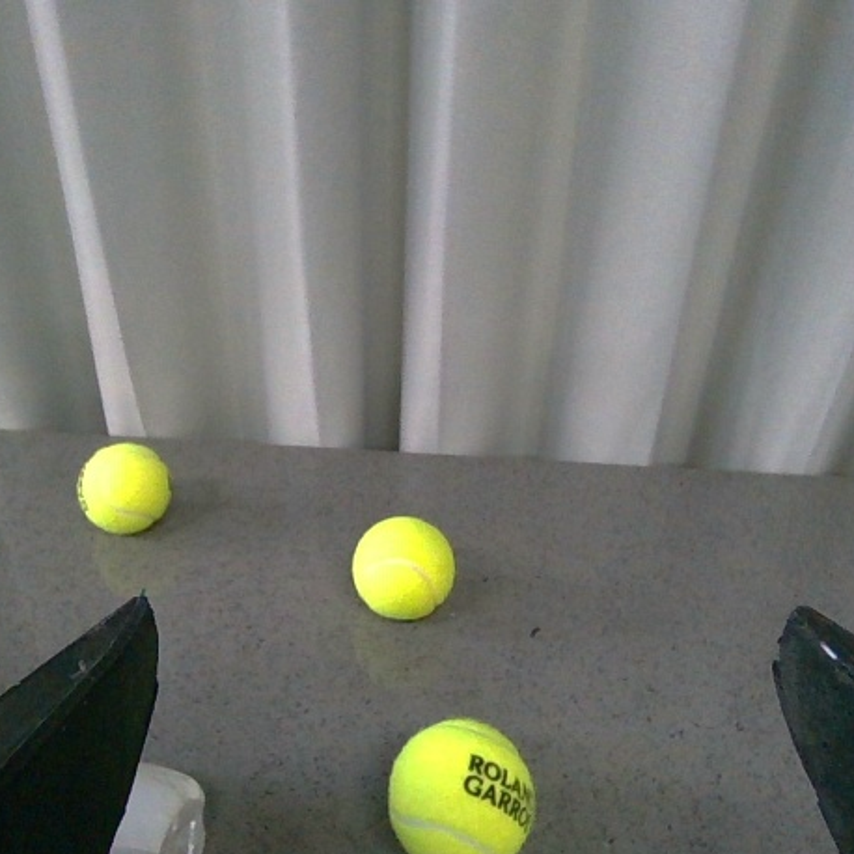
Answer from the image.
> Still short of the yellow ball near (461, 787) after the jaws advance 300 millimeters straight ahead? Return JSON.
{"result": false}
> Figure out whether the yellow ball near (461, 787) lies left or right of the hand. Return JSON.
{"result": "right"}
